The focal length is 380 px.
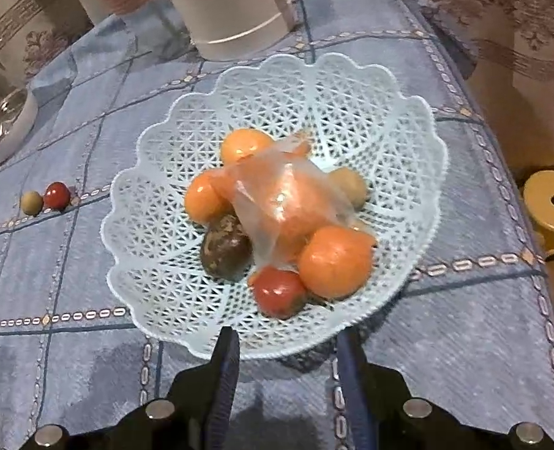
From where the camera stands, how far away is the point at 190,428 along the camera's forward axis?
7.2cm

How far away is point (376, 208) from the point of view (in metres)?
0.231

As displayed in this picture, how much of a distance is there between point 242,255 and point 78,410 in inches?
6.86

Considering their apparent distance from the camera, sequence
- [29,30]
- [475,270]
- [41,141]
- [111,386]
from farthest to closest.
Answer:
[29,30] > [41,141] > [111,386] > [475,270]

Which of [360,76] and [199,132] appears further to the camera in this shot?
[199,132]

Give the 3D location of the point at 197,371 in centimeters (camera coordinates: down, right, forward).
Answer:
(3.8, -2.1, 9.3)

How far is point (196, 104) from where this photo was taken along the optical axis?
0.281 metres

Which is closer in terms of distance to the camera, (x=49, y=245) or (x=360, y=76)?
(x=360, y=76)

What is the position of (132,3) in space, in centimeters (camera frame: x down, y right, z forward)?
(-25.5, -16.6, 35.5)

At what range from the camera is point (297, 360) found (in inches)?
8.05

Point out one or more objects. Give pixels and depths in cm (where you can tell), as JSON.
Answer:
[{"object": "crumpled clear plastic bag", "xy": [283, 199]}, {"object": "small red fruit", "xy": [278, 292], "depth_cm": 19.8}, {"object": "pale blue lattice plastic basket", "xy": [403, 138], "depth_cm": 22.1}]

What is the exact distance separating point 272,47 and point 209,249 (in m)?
0.253

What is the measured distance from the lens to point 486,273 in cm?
19.4

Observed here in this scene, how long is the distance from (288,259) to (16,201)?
1.309ft

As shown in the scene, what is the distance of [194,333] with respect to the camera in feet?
0.635

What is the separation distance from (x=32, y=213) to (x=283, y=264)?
328 millimetres

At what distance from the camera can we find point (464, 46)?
476 millimetres

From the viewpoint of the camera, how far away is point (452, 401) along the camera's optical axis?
165 millimetres
